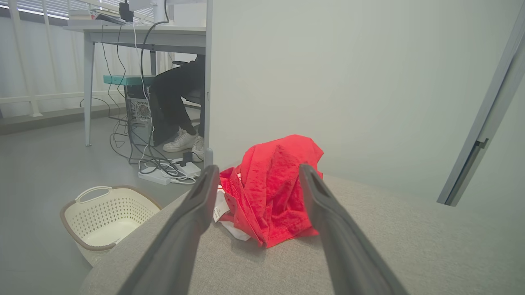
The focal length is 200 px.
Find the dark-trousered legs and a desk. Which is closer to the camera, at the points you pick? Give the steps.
Dark-trousered legs: at (172, 98), depth ≈ 152.1 cm
Desk: at (143, 35), depth ≈ 90.8 cm
Compare the depths: 90.8 < 152.1
Answer: desk
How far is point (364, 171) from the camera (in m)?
0.766
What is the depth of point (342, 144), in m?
0.763
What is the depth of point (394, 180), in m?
0.739
